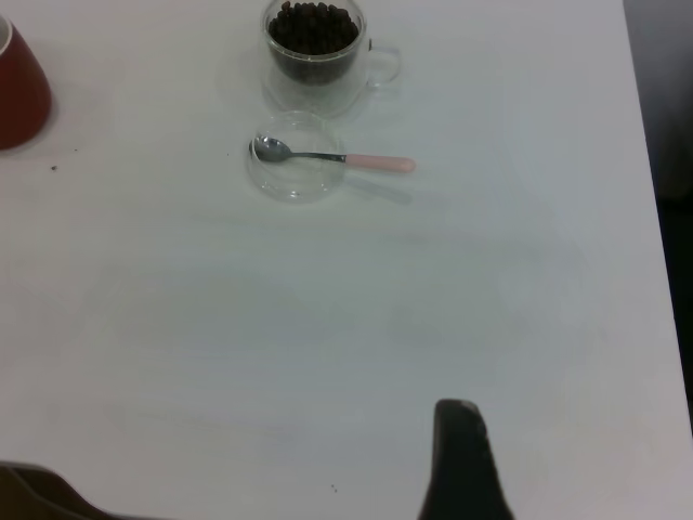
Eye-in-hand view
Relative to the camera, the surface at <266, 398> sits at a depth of 482 mm.
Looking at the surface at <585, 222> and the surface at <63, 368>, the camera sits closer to the surface at <63, 368>.
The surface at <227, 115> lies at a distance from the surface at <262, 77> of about 56 mm.
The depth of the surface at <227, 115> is 610 mm.
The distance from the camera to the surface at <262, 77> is 634 mm.
